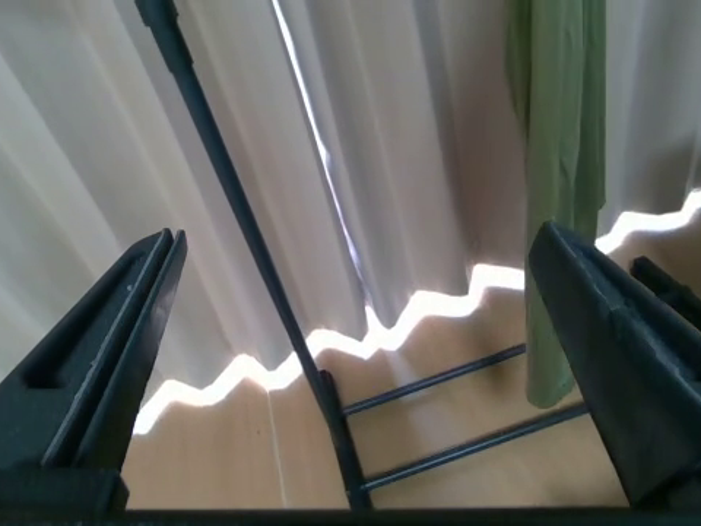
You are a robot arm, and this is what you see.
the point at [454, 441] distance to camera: 89.3 centimetres
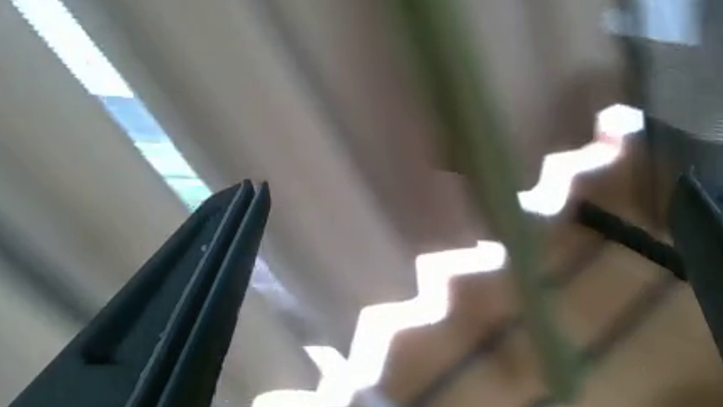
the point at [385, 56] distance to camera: 87.4 centimetres
